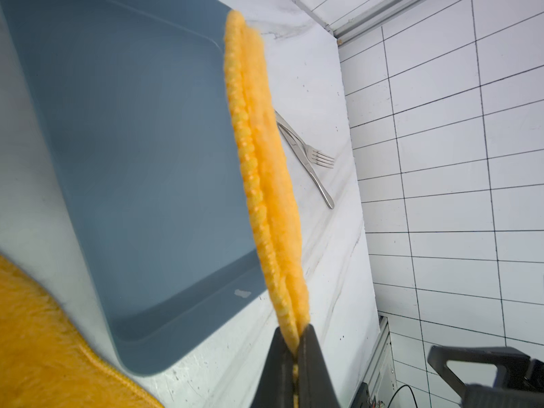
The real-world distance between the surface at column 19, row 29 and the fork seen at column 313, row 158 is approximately 13.7 inches.
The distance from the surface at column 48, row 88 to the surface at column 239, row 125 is 6.5 inches.
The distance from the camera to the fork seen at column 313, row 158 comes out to 16.2 inches.
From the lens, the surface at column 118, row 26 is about 7.6 inches away.
